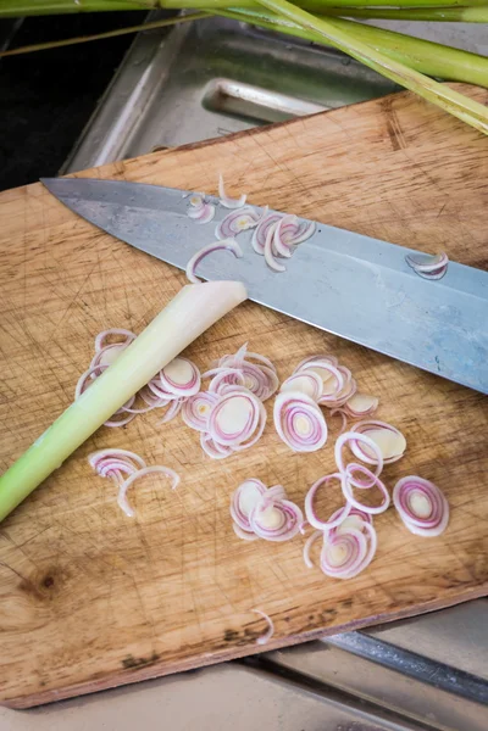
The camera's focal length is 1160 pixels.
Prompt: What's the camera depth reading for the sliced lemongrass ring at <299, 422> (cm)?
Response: 31.8

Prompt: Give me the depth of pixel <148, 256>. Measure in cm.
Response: 34.7

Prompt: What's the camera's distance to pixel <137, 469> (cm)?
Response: 32.0

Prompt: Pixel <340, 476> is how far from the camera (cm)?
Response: 31.2

